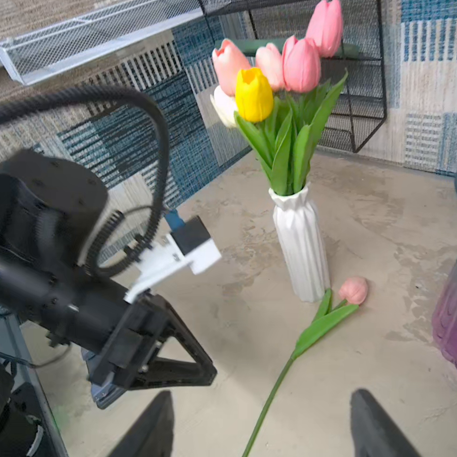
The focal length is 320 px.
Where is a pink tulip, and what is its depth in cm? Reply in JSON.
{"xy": [326, 23], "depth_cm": 29.6}
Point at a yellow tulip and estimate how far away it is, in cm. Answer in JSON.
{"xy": [254, 88], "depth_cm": 27.6}
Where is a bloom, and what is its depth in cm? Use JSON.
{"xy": [301, 54], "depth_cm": 28.3}
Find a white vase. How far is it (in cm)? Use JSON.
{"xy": [294, 208], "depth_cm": 39.6}
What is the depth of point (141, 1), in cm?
64.8
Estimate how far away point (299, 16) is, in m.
0.680
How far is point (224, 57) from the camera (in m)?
0.287
